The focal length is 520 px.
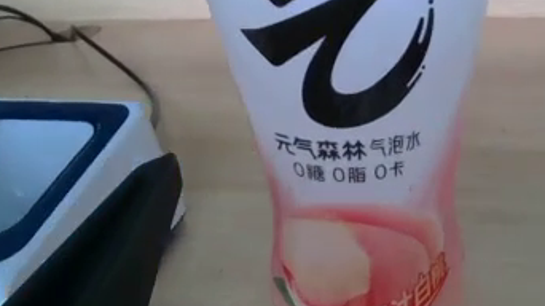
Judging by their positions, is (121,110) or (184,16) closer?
(121,110)

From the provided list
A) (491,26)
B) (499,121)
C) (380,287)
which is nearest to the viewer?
(380,287)

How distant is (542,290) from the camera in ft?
0.655

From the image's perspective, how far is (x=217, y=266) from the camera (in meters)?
0.243

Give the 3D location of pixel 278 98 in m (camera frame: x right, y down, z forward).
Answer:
(0.002, -0.011, 0.110)

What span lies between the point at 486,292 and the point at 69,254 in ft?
0.565

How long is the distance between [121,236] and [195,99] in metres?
0.306

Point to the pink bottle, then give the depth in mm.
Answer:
(348, 142), 112 mm

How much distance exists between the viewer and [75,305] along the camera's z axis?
3.27 inches

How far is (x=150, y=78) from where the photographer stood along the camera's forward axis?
1.448 ft

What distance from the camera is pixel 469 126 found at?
0.312 meters

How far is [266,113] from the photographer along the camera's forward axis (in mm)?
117

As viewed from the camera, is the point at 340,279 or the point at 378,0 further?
the point at 340,279

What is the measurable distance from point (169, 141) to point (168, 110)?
0.147 feet

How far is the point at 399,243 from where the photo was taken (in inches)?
5.16

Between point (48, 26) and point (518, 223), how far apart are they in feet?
1.743

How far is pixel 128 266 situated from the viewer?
0.306ft

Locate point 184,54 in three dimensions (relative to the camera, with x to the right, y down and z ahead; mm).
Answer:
(-74, -84, 475)
